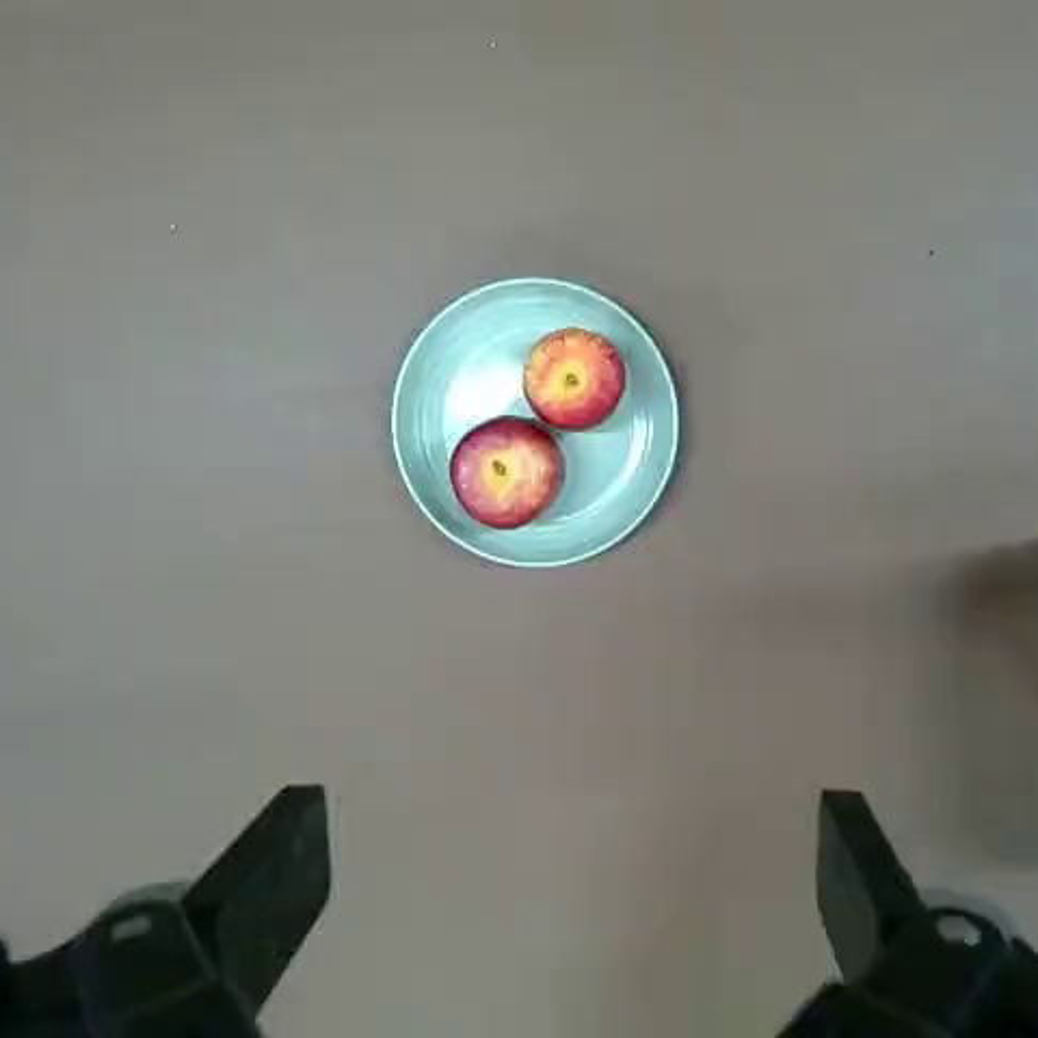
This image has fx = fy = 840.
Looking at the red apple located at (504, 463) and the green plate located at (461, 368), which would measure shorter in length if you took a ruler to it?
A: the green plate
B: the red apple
B

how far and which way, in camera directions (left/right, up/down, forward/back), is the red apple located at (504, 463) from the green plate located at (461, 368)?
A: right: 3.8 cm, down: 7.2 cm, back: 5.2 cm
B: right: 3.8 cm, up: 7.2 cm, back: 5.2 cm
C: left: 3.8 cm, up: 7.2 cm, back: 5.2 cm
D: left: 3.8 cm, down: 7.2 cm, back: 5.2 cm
A

